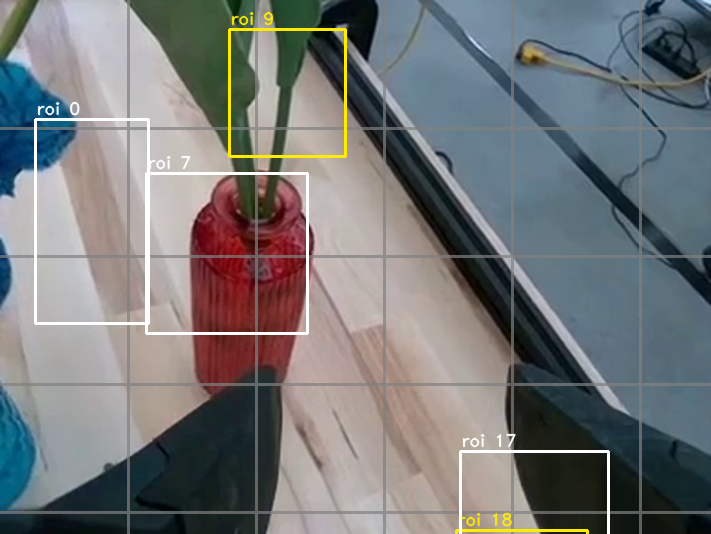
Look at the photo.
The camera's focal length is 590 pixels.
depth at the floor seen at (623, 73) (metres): 2.57
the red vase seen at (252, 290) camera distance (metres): 0.24
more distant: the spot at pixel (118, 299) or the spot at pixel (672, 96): spot at pixel (672, 96)
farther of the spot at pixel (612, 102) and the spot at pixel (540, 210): spot at pixel (612, 102)
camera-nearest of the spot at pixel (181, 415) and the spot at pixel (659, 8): spot at pixel (181, 415)
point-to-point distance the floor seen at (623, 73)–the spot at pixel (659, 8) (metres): 0.77
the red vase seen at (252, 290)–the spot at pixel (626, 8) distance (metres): 3.35
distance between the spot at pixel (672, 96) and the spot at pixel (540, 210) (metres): 1.14
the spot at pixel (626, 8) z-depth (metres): 2.99
